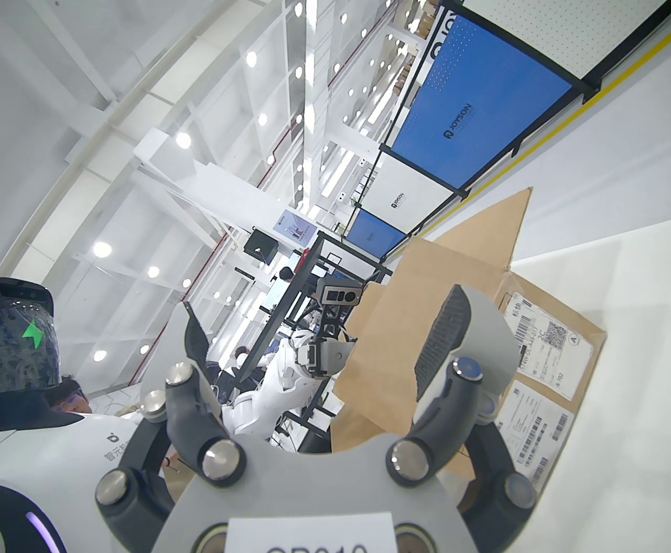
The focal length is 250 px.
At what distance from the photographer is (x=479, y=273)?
0.320 meters

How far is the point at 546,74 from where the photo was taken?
1660mm

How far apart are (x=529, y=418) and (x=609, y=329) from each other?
0.152 meters

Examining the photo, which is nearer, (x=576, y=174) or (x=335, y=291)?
(x=335, y=291)

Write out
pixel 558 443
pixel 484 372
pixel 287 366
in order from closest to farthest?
pixel 484 372, pixel 558 443, pixel 287 366

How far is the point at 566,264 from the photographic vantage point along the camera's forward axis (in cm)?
41.3

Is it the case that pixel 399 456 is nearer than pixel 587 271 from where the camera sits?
Yes

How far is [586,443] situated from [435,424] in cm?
35.2

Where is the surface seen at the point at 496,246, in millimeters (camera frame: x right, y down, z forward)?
(212, -39, 331)

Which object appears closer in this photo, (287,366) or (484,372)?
(484,372)

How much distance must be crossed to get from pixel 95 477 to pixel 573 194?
2.141 m

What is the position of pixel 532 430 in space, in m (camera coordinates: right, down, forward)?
(0.237, 0.186, 0.295)

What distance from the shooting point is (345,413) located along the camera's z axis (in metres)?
0.528

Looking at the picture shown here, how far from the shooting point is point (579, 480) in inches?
9.68

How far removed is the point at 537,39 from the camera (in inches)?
58.88

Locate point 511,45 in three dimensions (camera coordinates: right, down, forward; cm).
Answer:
(121.4, -161.0, 159.3)

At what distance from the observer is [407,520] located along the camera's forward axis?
0.047 meters

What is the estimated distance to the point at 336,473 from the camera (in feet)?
0.181

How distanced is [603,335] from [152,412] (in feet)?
1.485

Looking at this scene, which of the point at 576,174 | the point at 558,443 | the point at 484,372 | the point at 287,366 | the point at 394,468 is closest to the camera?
the point at 394,468

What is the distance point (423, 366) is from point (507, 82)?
2.656m

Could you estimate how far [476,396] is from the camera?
0.220 feet

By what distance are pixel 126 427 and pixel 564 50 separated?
9.210ft
